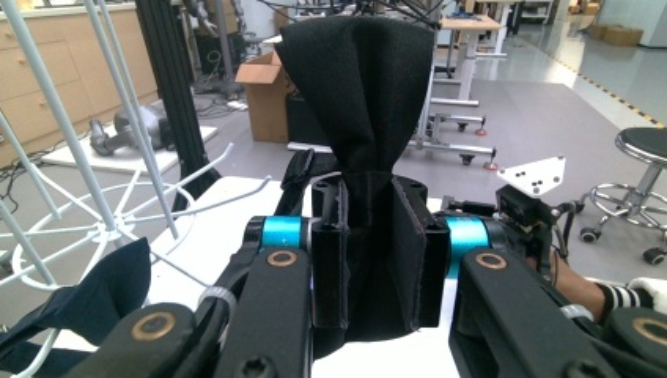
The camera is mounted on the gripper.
[request] Tell me how far into the scene the black cloth near (359, 103) sits, measured from the camera. Measure in metres. Number only.
[reply] 0.091
[request] Tell me how far into the scene the spot at pixel (538, 38) sits, measured from the camera. Measure in metres. Number only.
[reply] 5.104
[request] Tell me how far into the scene the spot at pixel (527, 289) sits, measured from the camera. Measure in metres. Number only.
[reply] 0.061
[request] Tell me how far into the scene the spot at pixel (641, 244) sits, measured from the camera. Measure in metres. Number only.
[reply] 1.402
[request] Tell me how far into the scene the spot at pixel (219, 260) sits, measured from the camera. Measure in metres. Number only.
[reply] 0.475
[request] Tell me how far into the scene the spot at pixel (394, 227) sits, measured from the camera. Measure in metres. Number only.
[reply] 0.097
